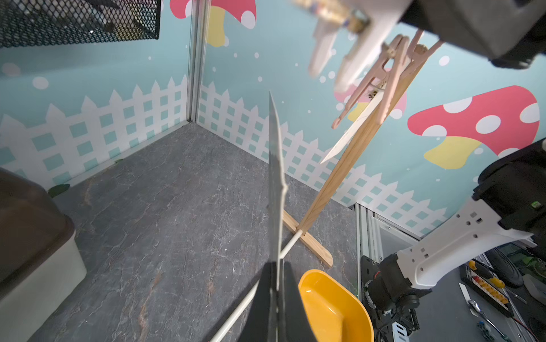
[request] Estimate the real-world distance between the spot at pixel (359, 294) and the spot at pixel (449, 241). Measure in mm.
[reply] The actual distance between the spot at pixel (359, 294) and the spot at pixel (449, 241) is close to 251 mm.
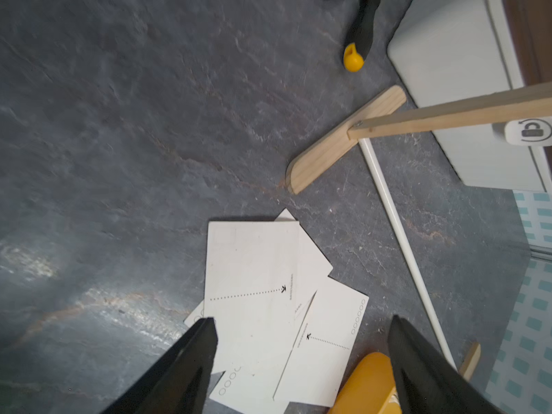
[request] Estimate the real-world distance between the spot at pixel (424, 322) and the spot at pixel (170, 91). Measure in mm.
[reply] The actual distance between the spot at pixel (424, 322) and the spot at pixel (170, 91) is close to 510 mm.
